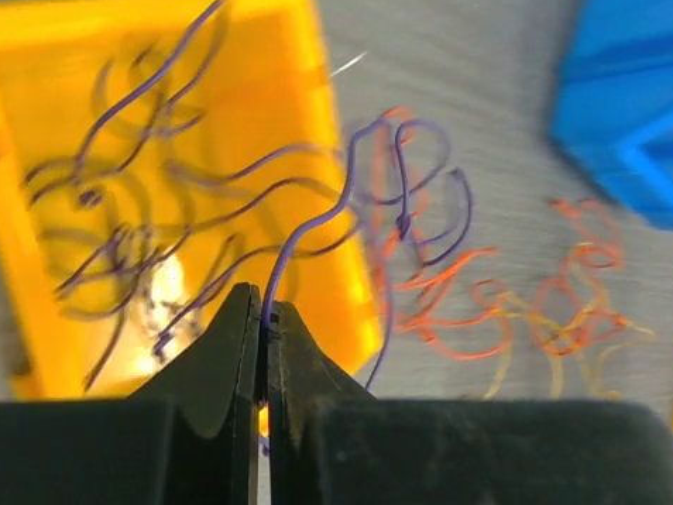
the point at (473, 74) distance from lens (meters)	0.39
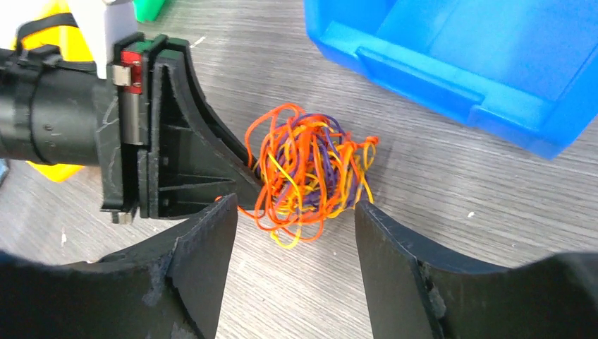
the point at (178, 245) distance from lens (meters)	0.09
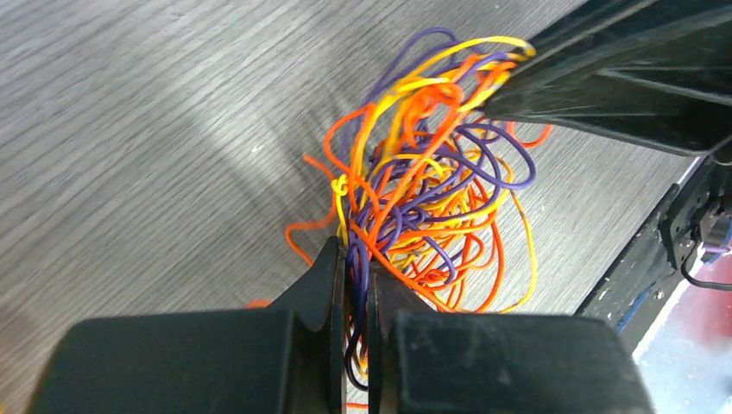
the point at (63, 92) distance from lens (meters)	0.11
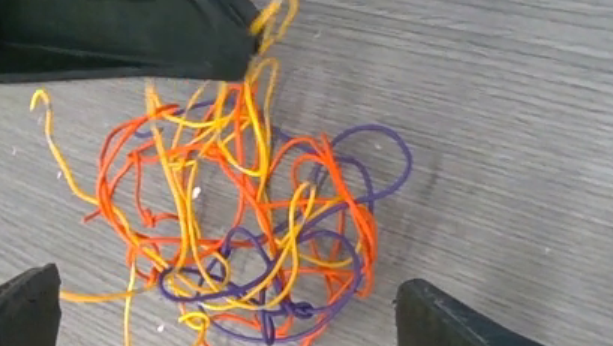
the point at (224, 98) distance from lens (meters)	0.28
